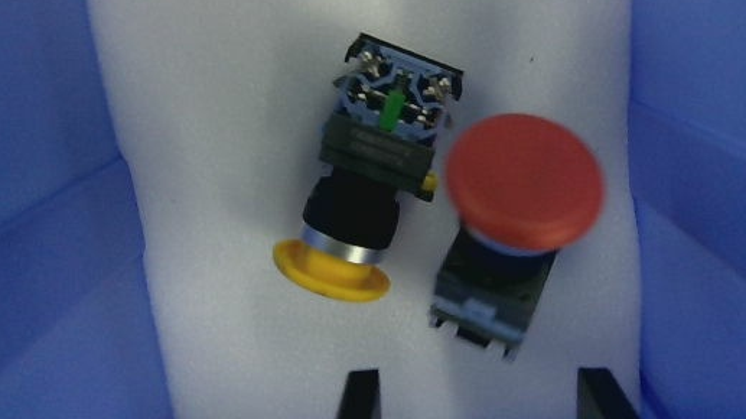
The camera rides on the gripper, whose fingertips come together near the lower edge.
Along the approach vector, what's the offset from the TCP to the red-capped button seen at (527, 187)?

33 millimeters forward.

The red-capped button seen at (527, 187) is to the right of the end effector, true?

Yes.

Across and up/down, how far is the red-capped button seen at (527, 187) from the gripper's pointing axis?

16 millimeters right / 48 millimeters up.

